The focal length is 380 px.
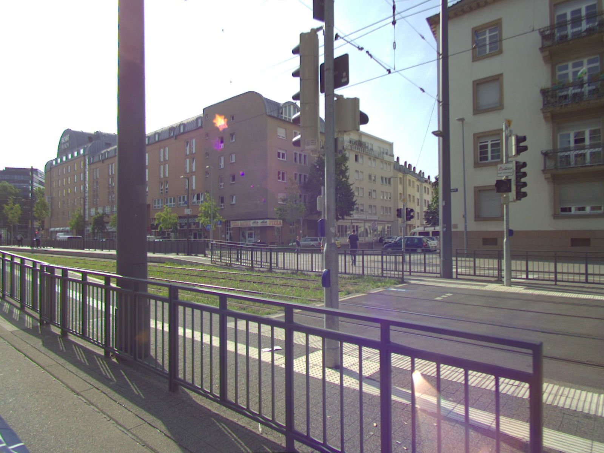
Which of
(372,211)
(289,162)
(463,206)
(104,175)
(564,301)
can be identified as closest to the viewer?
(564,301)

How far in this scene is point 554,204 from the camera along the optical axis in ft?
68.1

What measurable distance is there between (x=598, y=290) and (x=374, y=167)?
60900 millimetres

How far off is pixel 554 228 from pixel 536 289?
13.4 meters

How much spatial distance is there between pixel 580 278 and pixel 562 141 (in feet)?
37.7

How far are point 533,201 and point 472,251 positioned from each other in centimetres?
1160

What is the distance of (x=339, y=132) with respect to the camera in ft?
13.8

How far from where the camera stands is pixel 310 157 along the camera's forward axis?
5268 cm

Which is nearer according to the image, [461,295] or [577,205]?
[461,295]

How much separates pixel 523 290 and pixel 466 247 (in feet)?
10.3

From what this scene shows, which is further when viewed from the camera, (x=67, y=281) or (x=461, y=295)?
(x=67, y=281)

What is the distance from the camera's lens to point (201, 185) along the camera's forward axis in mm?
55141

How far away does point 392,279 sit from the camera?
455 inches

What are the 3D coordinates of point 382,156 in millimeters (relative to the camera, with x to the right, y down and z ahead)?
(14895, -12700, 71017)

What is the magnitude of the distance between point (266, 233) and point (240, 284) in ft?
118

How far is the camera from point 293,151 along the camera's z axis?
4983 cm

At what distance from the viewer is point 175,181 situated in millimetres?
59770

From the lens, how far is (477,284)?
10711 millimetres

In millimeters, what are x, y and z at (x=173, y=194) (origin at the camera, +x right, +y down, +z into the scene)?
(-20955, -5028, 60183)

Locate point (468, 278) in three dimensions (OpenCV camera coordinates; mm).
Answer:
(5224, 1597, 12163)

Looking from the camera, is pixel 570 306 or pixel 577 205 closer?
pixel 570 306

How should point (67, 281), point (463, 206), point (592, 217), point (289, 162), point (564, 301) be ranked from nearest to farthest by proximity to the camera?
point (564, 301) → point (67, 281) → point (592, 217) → point (463, 206) → point (289, 162)

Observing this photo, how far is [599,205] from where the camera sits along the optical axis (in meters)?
21.5
